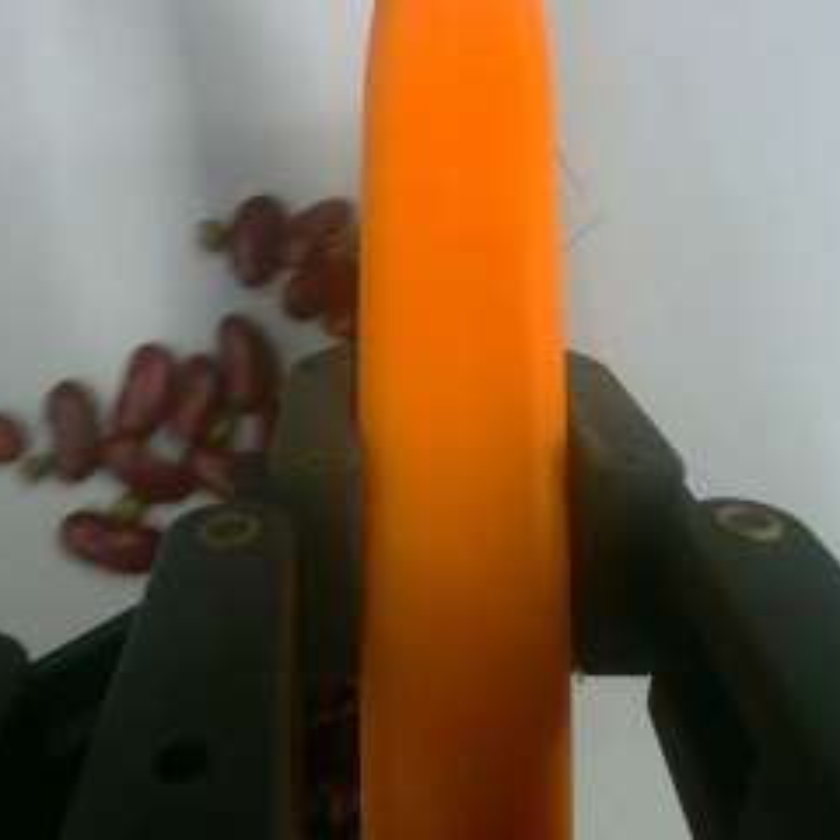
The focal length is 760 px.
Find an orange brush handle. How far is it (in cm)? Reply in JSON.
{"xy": [460, 351], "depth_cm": 6.7}
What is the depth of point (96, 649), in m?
0.064
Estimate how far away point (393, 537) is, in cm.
6.5
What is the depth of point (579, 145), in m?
0.159
